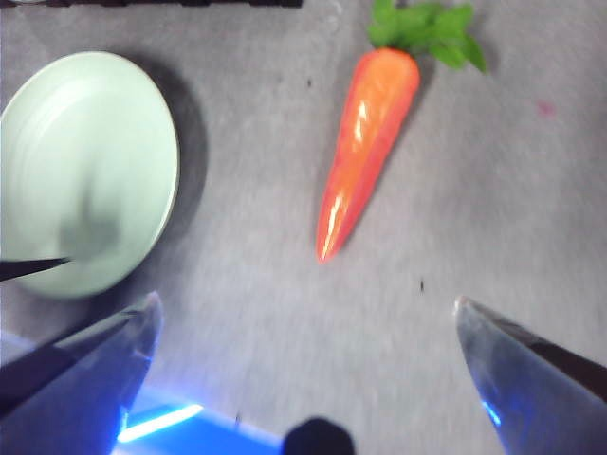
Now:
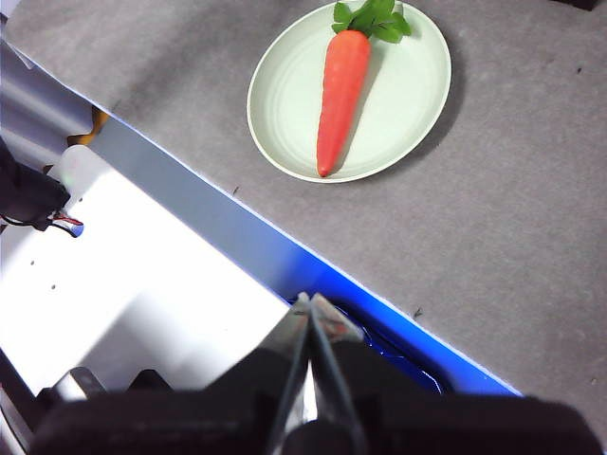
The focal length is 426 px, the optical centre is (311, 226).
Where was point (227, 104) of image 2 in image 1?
out of view
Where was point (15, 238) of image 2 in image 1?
out of view
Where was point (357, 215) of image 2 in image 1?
hidden
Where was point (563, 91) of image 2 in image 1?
[301, 114]
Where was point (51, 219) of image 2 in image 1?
out of view
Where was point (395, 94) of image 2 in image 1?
[140, 169]
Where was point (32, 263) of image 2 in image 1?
out of view
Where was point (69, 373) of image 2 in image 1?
out of view
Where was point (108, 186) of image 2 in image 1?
out of view
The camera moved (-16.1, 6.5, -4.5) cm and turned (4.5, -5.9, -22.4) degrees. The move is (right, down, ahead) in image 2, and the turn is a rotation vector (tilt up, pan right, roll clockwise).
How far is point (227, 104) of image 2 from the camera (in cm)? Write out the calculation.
In image 1: out of view, so can't triangulate
Depth ≈ 48.1 cm
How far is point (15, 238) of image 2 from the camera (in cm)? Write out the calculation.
In image 1: out of view, so can't triangulate
Depth ≈ 53.3 cm
